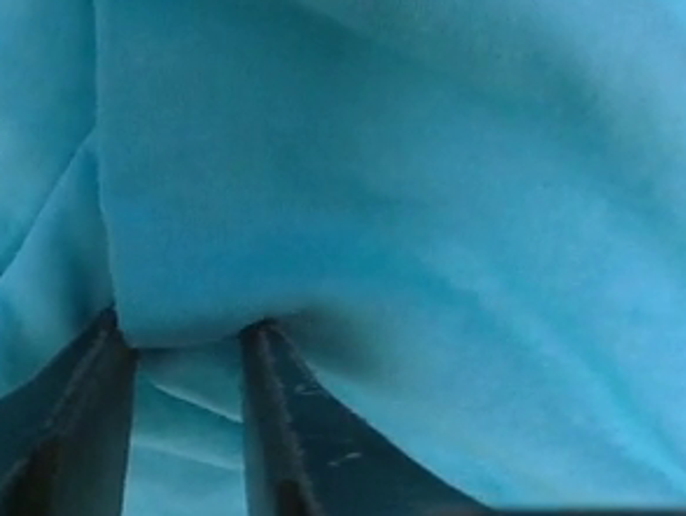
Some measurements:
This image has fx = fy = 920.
The depth offset of the spot at (488, 456) relative to the spot at (73, 73) is 4.2 cm.
Relative to the camera, the spot at (425, 64) sits at a depth of 13.4 cm.
The distance from the camera to the spot at (288, 281) is 14.2 cm.
